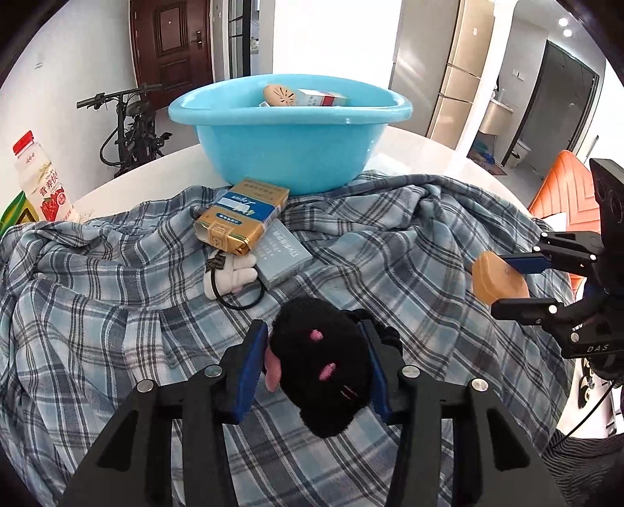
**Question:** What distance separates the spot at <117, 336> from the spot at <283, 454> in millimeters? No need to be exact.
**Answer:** Best guess: 162 mm.

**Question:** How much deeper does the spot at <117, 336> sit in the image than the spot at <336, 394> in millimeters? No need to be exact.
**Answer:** Something like 52 mm.

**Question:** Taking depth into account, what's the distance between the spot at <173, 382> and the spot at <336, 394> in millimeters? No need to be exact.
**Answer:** Close to 113 mm.

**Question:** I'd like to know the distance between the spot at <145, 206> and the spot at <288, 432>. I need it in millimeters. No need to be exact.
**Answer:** I get 302 mm.

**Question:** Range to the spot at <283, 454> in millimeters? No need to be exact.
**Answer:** I'd estimate 129 mm.

